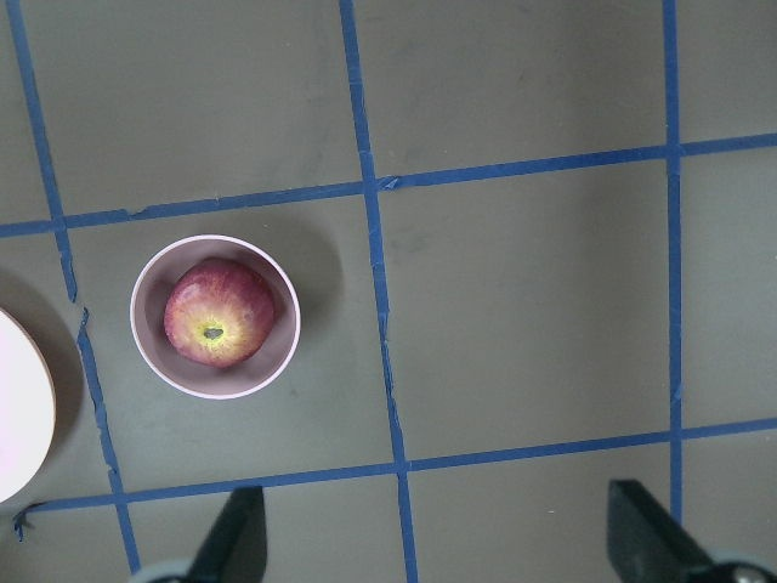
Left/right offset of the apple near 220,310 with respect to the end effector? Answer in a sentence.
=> The sideways correction needed to align the end effector with the apple near 220,310 is 129 mm left.
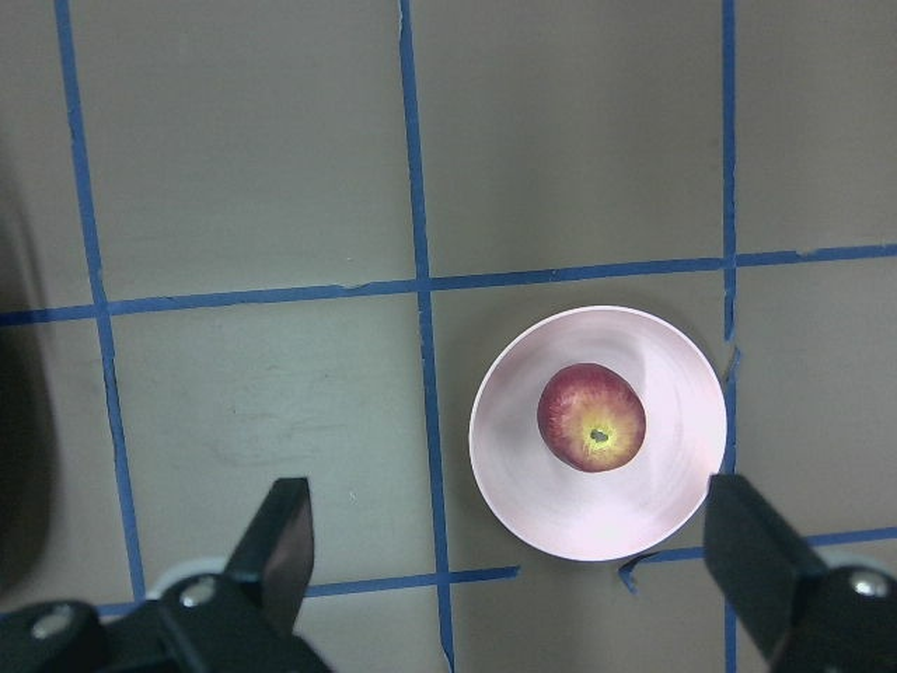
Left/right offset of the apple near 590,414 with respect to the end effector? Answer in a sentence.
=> The sideways correction needed to align the end effector with the apple near 590,414 is 70 mm right.
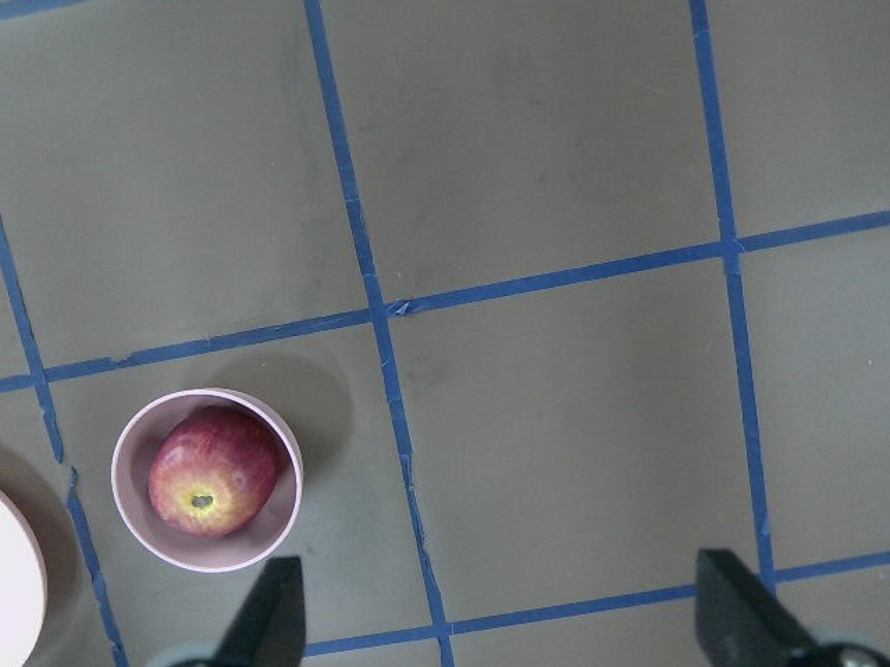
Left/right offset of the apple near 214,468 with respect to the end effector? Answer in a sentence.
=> The sideways correction needed to align the end effector with the apple near 214,468 is 151 mm left.
